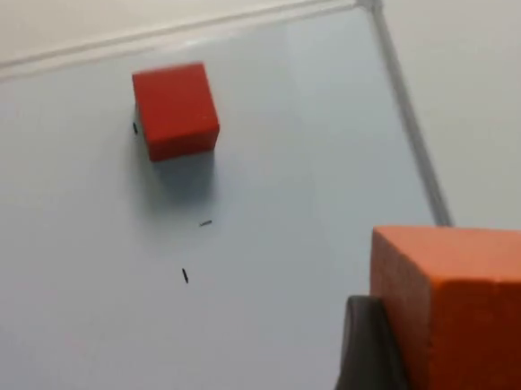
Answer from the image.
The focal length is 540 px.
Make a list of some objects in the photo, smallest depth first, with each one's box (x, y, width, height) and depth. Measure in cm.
- red cube: [133, 63, 87, 98]; 36.9 cm
- whiteboard: [0, 7, 438, 383]; 41.3 cm

